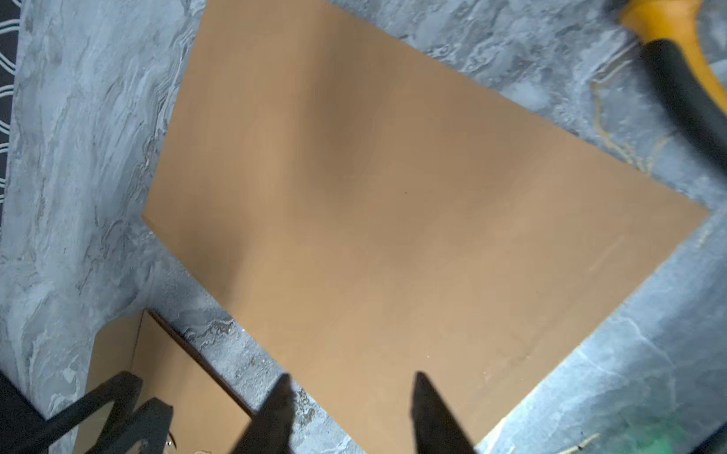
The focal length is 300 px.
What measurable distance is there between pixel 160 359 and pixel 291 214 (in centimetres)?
22.6

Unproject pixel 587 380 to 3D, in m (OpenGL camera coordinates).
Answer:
(0.124, -0.079, -0.170)

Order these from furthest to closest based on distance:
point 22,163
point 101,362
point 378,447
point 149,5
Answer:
point 22,163
point 101,362
point 149,5
point 378,447

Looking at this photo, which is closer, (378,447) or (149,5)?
(378,447)

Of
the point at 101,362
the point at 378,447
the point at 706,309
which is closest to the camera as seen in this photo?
the point at 706,309

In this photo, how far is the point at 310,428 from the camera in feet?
0.822

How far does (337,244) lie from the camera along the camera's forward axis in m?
0.218

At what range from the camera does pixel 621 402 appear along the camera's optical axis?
0.543 ft

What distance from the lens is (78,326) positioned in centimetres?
37.9

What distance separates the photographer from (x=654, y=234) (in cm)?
15.1

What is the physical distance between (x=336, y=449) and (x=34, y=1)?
0.567 metres

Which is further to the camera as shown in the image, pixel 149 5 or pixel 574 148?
pixel 149 5

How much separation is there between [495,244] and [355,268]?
0.094 m

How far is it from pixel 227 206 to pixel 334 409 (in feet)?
0.589

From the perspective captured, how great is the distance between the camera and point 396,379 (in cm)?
21.4

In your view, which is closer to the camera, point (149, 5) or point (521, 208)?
point (521, 208)

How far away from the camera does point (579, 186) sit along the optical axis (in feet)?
0.523

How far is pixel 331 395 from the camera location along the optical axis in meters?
0.236

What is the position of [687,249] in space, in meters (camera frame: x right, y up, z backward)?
(0.154, -0.010, -0.147)

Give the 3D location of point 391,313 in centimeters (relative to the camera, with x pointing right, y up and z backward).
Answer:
(1.8, -5.6, -20.9)

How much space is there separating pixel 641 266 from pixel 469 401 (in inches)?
4.71

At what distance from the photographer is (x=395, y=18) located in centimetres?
18.4

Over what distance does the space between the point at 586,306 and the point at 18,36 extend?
0.661 meters
